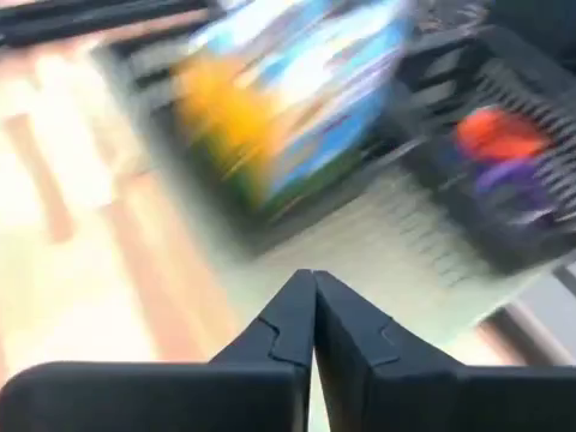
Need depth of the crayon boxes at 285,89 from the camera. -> approx. 13.8 cm
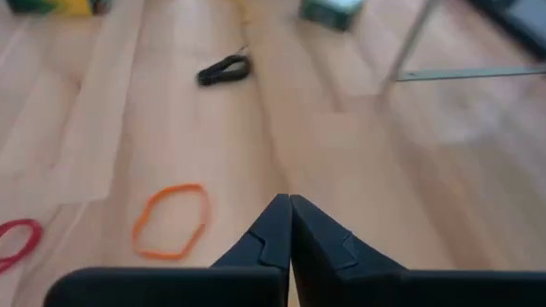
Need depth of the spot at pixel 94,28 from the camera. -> approx. 37.5 cm
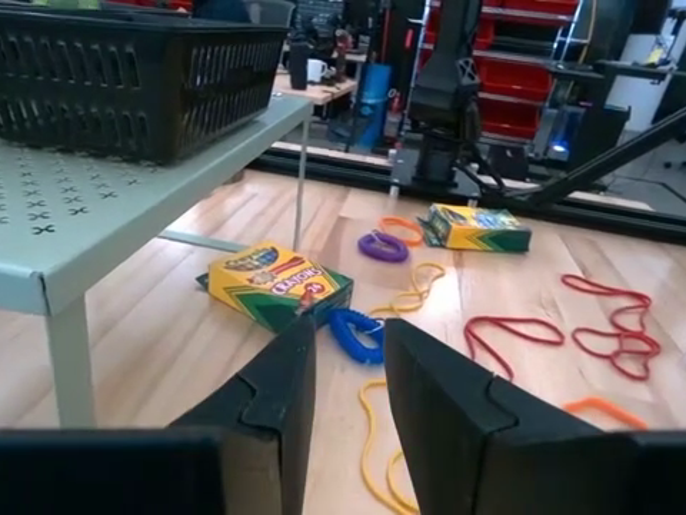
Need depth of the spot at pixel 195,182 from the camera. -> approx. 18.7 cm
